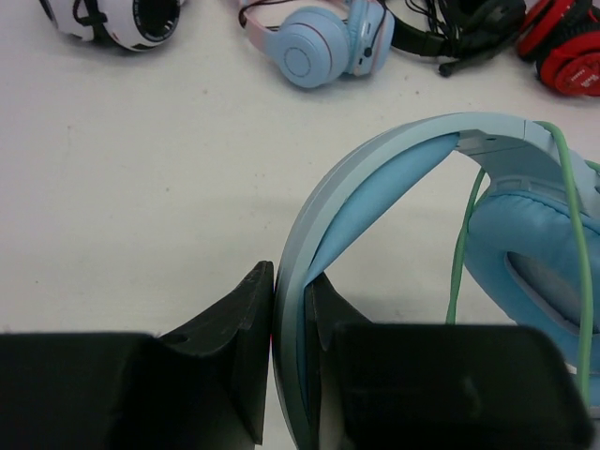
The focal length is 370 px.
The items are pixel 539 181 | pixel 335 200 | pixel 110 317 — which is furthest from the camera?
pixel 110 317

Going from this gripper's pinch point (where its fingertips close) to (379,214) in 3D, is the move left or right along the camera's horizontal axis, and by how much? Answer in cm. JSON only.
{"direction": "right", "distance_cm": 3.3}

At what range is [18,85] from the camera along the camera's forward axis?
376 mm

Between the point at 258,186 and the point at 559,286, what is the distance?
26.5cm

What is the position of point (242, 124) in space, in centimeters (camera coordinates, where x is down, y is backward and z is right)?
(-11.4, -39.7, -6.5)

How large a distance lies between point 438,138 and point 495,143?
34mm

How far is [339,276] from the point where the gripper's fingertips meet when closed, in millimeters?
195

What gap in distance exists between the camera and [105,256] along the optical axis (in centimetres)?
31.5

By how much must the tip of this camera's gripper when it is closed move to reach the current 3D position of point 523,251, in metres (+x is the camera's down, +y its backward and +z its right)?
(-0.006, -0.022, 0.110)

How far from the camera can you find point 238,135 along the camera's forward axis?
1.280 feet

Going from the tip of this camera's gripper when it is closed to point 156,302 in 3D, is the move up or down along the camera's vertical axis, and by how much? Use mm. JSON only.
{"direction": "down", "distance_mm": 44}

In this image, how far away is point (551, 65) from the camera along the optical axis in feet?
1.52

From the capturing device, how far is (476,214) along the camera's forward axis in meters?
0.18

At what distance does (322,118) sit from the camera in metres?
0.42

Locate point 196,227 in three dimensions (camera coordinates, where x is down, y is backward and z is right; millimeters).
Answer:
(-2, -339, -98)

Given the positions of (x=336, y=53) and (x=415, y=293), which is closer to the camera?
(x=415, y=293)

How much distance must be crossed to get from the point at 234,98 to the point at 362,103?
0.15m

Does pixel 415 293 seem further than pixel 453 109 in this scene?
No

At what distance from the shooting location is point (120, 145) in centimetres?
36.4

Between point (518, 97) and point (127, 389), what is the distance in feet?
1.88

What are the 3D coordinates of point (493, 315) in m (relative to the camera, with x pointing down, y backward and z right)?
(0.081, -0.343, 0.180)

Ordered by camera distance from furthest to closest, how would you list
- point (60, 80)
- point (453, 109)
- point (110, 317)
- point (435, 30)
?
1. point (435, 30)
2. point (453, 109)
3. point (60, 80)
4. point (110, 317)

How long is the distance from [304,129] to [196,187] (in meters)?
0.14

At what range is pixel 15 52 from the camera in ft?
1.29

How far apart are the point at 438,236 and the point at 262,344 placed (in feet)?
1.01

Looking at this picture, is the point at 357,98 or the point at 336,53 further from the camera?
the point at 357,98

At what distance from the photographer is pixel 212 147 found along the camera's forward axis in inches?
14.92
